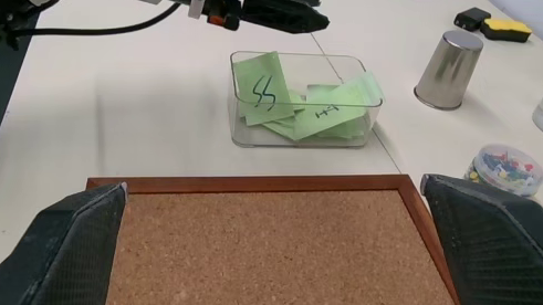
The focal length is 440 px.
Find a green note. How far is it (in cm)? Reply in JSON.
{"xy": [263, 93], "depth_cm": 45.2}
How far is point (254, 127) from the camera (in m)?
0.44
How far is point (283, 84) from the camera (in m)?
0.45
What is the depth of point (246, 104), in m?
0.42
